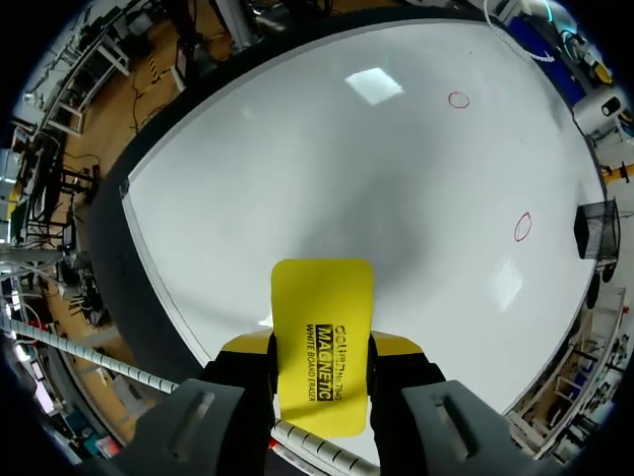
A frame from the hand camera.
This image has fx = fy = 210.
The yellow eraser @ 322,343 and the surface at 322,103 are nineteen centimetres apart.
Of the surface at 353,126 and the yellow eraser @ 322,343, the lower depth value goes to the yellow eraser @ 322,343.
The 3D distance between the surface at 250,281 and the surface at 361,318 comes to eleven centimetres.
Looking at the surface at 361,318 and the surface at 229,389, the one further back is the surface at 361,318.
